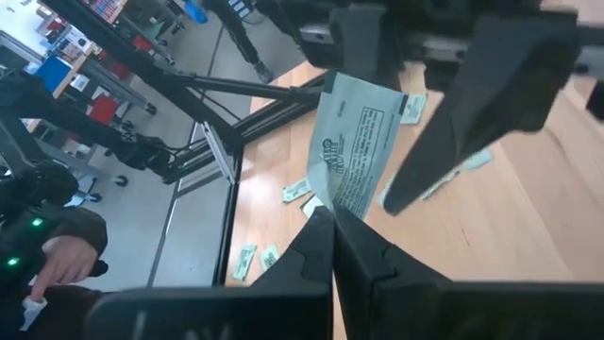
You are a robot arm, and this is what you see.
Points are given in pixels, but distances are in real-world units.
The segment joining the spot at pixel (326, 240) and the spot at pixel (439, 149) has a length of 0.2 ft.
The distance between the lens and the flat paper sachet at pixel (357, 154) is 0.4 ft.
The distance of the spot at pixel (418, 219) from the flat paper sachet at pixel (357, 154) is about 1.0 ft.
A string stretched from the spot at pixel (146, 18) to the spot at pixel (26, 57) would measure 5.3 ft.
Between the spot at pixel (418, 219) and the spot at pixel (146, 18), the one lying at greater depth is the spot at pixel (146, 18).
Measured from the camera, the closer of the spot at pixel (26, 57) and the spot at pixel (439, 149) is the spot at pixel (439, 149).
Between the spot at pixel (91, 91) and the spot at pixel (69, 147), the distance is 2.4 ft.
